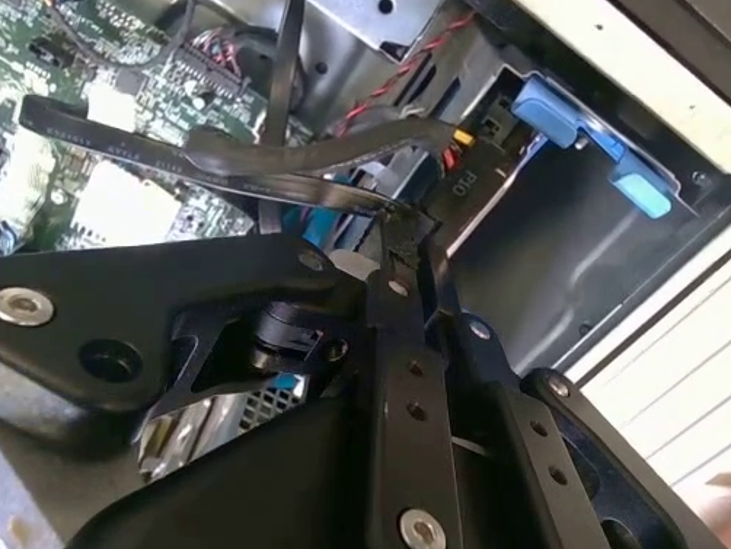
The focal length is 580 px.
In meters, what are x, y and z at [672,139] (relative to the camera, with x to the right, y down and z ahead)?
(0.074, -0.033, 0.136)

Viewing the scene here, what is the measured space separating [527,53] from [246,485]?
11.9cm

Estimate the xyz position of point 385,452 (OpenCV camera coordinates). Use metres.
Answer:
(0.003, 0.022, 0.072)

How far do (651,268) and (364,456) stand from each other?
12.0cm

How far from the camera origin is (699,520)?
0.089 meters

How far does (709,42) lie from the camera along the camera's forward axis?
11.5cm

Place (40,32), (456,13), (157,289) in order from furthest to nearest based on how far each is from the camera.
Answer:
(40,32)
(456,13)
(157,289)

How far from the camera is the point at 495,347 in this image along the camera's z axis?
0.117 metres

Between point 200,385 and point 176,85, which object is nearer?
point 200,385

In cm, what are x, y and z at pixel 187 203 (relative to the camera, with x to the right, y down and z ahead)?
(-9.3, -3.7, 30.5)

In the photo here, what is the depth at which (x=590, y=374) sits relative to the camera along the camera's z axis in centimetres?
16.4

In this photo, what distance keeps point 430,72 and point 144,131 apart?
154 mm

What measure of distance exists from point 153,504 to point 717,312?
37.2cm

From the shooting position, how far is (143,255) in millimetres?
89

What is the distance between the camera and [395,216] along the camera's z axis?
0.150m

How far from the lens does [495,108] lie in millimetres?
143

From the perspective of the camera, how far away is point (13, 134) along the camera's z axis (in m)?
0.291

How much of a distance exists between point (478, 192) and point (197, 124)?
0.181m

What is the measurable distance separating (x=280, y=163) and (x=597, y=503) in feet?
0.327

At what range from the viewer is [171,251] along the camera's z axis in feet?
0.306

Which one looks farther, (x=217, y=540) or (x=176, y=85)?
(x=176, y=85)

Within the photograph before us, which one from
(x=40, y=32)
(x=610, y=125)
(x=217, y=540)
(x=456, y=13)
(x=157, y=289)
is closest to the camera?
(x=217, y=540)

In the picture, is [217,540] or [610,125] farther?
[610,125]
